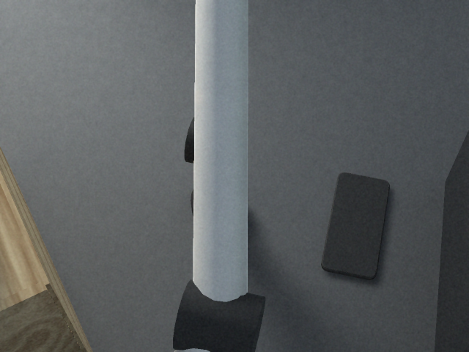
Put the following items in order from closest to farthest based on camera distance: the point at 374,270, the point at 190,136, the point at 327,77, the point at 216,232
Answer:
the point at 216,232
the point at 190,136
the point at 374,270
the point at 327,77

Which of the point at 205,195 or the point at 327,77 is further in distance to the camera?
the point at 327,77

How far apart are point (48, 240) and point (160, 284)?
159 millimetres

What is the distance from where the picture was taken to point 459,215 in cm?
92.2

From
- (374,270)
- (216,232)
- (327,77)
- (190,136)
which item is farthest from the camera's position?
(327,77)

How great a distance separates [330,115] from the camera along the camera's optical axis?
1.12m

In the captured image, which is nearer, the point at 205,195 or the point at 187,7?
the point at 205,195

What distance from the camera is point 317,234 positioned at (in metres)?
1.02

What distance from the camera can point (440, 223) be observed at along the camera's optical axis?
1.03 meters

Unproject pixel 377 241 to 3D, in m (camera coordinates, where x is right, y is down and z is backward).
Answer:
(0.183, 0.084, -1.009)

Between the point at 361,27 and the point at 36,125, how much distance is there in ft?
1.66

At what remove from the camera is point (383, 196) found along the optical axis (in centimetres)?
104.2

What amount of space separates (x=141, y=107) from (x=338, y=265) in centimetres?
36.3

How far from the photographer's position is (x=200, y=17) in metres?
0.60

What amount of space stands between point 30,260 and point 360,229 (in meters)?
0.53

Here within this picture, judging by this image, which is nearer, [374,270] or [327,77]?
[374,270]

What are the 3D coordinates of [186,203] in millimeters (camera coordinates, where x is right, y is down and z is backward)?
(-64, 37, -1048)

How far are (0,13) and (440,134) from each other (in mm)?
688

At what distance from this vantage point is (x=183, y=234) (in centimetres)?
102.5

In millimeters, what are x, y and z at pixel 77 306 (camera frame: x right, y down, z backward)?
(-195, 162, -976)

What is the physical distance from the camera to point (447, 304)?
2.989 ft

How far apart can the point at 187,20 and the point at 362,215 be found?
1.370 feet

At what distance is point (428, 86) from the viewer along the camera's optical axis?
1.14 metres
